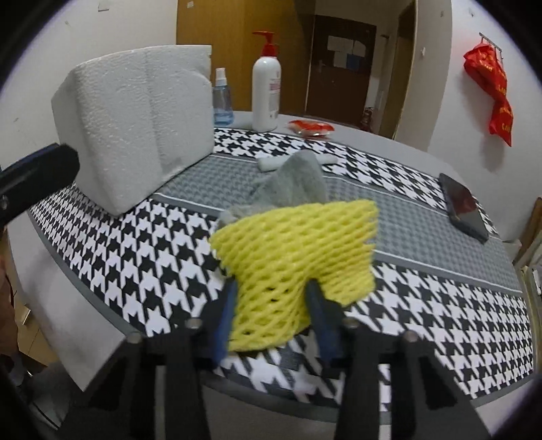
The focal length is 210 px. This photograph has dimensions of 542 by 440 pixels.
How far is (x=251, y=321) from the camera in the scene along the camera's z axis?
98 millimetres

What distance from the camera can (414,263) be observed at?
153 mm

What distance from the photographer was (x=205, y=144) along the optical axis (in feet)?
0.846

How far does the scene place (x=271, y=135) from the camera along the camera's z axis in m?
0.348

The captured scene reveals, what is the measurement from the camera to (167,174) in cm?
21.7

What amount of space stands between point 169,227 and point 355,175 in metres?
0.234

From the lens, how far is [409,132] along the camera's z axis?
4.130 ft

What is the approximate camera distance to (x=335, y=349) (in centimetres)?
6.4

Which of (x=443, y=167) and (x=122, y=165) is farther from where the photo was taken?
(x=443, y=167)

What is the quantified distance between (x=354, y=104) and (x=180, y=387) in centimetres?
399.3

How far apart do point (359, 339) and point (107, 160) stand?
22.0 centimetres

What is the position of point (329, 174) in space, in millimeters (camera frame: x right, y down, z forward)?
(73, -70, 250)

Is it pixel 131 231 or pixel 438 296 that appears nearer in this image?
pixel 438 296

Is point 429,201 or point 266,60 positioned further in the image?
point 266,60

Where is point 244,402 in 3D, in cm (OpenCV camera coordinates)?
(-1.4, 9.1, 8.1)

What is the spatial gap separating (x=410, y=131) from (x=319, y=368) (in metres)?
1.785

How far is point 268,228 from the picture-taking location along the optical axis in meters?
0.111
